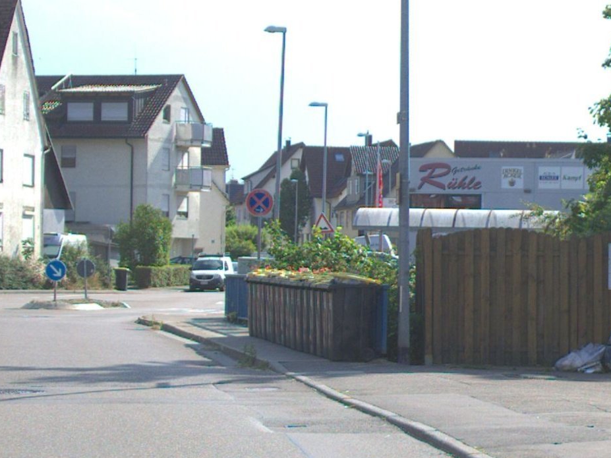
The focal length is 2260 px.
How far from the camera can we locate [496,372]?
2739 cm

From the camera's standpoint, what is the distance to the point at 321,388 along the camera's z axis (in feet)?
83.6

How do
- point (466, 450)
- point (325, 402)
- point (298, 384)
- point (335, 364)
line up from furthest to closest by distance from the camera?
point (335, 364) → point (298, 384) → point (325, 402) → point (466, 450)

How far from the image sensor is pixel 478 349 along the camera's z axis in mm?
29572

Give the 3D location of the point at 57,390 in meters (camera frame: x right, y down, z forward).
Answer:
(-2.72, 1.76, 24.86)

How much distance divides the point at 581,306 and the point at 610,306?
1.26 feet

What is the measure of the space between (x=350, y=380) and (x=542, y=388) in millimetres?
2491

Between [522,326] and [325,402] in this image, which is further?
[522,326]

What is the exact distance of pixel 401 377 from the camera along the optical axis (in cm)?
2659

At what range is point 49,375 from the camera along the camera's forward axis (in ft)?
88.4

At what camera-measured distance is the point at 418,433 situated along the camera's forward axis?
63.5 feet

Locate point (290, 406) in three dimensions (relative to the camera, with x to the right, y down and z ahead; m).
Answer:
(-0.15, 1.80, 23.00)

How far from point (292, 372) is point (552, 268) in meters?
4.00

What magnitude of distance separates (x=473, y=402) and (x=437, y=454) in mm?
4538

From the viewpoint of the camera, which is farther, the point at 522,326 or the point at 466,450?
the point at 522,326

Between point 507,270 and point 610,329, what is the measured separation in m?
1.55

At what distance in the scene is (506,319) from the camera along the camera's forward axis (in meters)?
29.5

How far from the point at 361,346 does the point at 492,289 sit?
6.21ft

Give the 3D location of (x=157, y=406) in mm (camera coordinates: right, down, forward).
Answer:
(-1487, 1768, 22706)

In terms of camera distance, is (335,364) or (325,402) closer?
(325,402)

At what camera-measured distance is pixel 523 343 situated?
2952 centimetres

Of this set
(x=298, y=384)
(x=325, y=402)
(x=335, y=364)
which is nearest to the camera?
(x=325, y=402)

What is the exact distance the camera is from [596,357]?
1156 inches
